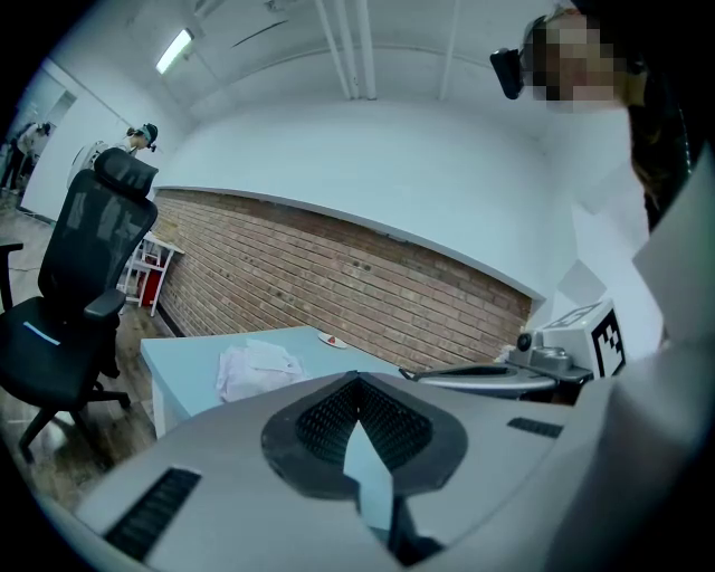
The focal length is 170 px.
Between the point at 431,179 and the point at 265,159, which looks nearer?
the point at 431,179

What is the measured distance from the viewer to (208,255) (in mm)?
1195

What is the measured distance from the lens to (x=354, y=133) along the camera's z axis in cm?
102.0

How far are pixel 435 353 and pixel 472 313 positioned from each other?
1.037ft

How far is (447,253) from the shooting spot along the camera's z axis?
33.19 inches

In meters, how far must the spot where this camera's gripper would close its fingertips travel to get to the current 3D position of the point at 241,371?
0.227

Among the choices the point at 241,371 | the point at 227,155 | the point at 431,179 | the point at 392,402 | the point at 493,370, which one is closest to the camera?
the point at 392,402

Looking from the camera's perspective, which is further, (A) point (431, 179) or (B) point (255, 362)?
(A) point (431, 179)

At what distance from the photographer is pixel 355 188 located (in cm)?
92.5

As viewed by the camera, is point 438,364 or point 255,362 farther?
point 438,364

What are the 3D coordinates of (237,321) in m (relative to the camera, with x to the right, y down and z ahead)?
(-0.861, 0.247, 1.048)

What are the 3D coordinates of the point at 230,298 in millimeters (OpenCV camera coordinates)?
(-945, 90, 1083)

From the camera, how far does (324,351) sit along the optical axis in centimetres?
64.9

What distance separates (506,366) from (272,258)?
1.230 m

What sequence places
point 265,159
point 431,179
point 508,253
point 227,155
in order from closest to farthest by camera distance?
point 508,253
point 431,179
point 265,159
point 227,155

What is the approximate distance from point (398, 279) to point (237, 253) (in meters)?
1.199

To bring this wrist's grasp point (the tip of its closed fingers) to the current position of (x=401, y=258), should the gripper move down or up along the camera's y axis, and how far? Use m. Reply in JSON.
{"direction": "up", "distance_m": 0.218}

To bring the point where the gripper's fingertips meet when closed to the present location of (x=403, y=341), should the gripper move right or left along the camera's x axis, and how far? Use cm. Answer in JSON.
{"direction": "right", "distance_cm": 24.6}

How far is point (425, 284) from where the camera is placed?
91.9 centimetres

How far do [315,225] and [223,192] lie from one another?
109.3cm

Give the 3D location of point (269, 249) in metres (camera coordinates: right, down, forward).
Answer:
(-0.615, -0.260, 1.089)

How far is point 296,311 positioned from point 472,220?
115.7 centimetres

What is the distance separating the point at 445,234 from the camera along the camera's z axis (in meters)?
0.816

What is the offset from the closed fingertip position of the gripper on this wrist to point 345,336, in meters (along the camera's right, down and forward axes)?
(-0.076, 0.231, 0.823)

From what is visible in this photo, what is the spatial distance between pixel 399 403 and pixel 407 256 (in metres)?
0.955

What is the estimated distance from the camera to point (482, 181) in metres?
0.833

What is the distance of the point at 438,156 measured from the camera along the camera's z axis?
0.895 meters
